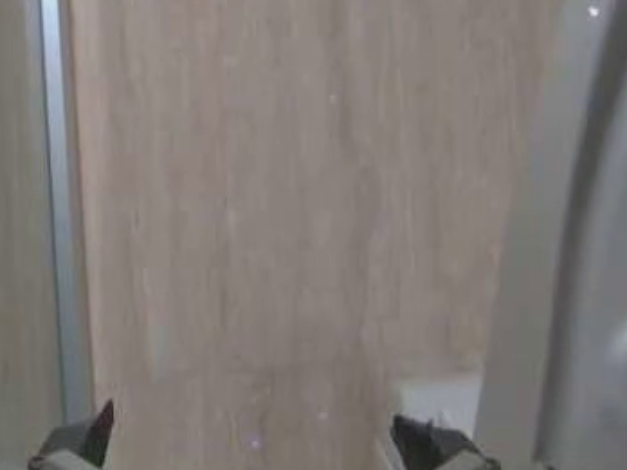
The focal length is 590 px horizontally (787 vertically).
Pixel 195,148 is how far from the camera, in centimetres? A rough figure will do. Approximately 70 centimetres
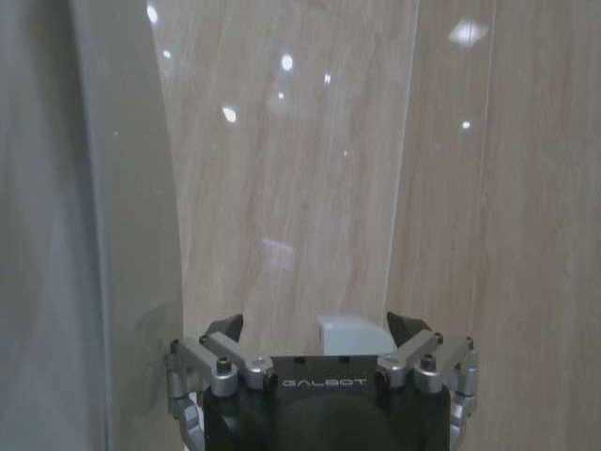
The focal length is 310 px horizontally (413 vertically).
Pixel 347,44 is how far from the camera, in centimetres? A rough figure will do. Approximately 61 centimetres
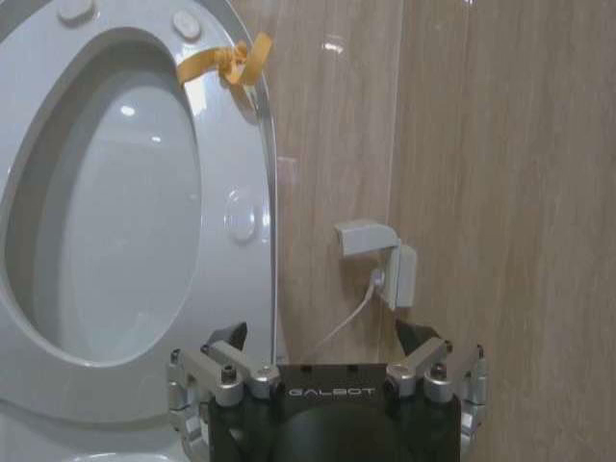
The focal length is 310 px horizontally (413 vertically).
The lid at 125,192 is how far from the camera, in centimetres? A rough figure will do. Approximately 38 centimetres
